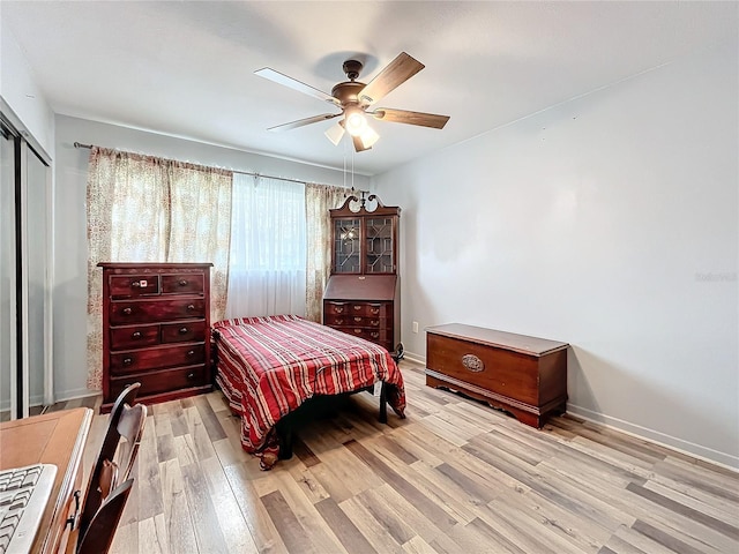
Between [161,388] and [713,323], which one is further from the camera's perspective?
[161,388]

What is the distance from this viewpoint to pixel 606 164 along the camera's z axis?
2.52 metres

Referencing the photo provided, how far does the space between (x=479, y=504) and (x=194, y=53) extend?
3065 millimetres

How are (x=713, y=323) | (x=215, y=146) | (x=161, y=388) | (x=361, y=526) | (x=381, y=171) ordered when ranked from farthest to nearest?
(x=381, y=171)
(x=215, y=146)
(x=161, y=388)
(x=713, y=323)
(x=361, y=526)

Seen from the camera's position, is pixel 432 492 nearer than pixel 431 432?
Yes

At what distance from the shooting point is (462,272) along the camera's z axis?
3.67 m

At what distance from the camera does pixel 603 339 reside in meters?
2.57

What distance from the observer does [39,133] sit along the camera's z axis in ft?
8.23

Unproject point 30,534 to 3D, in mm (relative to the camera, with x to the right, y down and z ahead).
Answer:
(-634, 483, 629)

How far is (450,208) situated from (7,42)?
11.6ft

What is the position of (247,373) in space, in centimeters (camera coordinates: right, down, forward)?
(-83, 66, 229)

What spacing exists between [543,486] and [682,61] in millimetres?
2762

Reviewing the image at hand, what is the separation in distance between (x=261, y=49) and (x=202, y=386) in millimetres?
2812

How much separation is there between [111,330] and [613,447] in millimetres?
3869

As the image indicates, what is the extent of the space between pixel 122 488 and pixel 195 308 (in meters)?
2.78

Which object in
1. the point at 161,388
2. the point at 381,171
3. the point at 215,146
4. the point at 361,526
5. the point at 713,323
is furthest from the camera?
the point at 381,171

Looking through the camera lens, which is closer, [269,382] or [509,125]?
[269,382]

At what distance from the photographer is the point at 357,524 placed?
1.60 metres

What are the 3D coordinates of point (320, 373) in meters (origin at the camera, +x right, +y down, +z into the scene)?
(-0.33, 0.65, 2.26)

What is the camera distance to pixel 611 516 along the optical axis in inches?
65.1

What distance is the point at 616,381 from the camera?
98.5 inches

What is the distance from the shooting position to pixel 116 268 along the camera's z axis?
2.76 metres

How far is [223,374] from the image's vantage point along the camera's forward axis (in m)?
3.01
